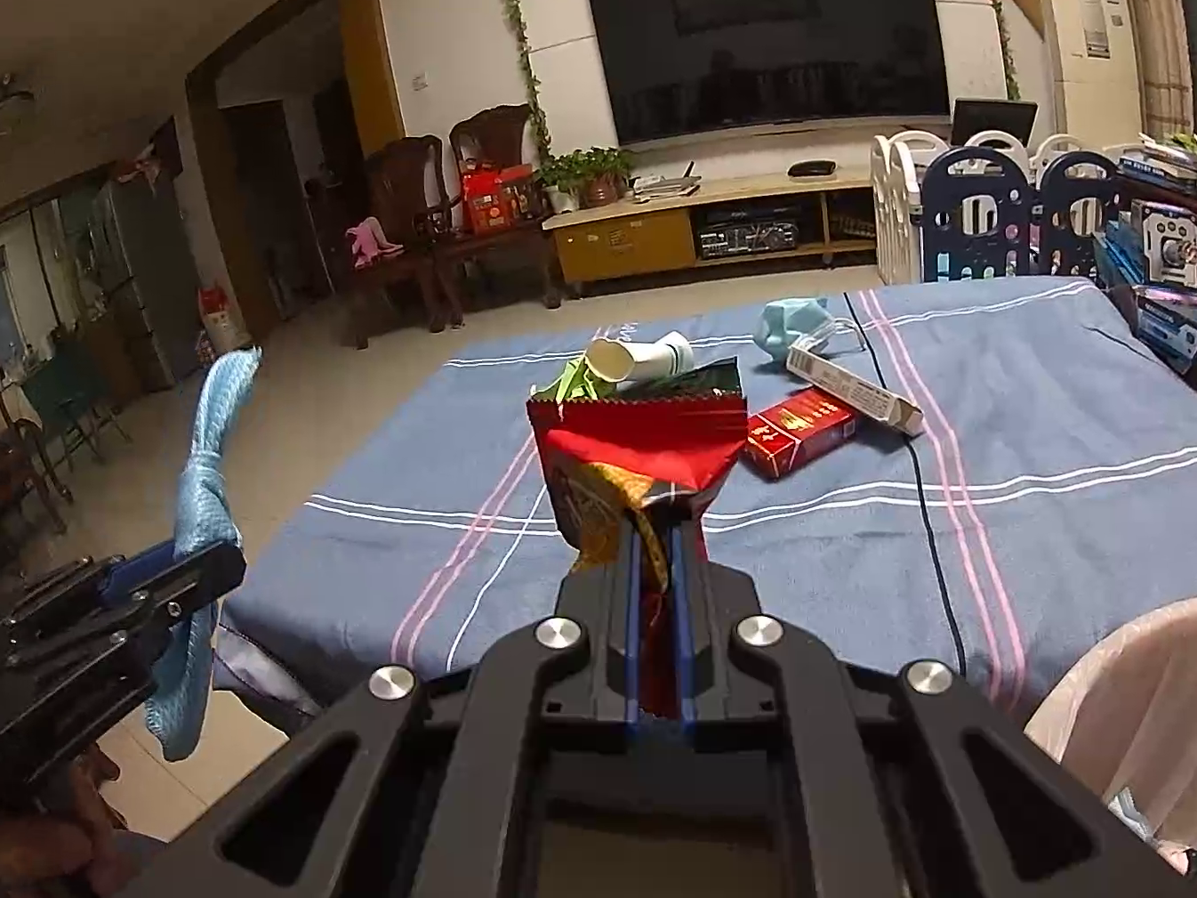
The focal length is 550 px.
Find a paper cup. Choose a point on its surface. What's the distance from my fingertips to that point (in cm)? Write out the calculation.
Where the fingertips would meet: pixel (665, 538), depth ~ 12.9 cm
Paper cup: pixel (614, 360), depth ~ 50.3 cm
Ahead = object depth - fingertip depth = 50.3 - 12.9 = 37.4 cm
Right of the fingertips ~ -4.3 cm
Down from the fingertips ~ -6.1 cm
Straight-line distance = sqrt(ahead**2 + right**2 + down**2) = sqrt(37.4**2 + (-4.3)**2 + (-6.1)**2) = 38.1 cm
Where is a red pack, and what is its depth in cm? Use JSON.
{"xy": [792, 432], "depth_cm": 40.2}
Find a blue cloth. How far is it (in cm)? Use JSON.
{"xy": [1113, 493], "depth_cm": 28.1}
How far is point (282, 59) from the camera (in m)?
3.282
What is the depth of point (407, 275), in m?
2.570
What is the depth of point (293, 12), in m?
2.511
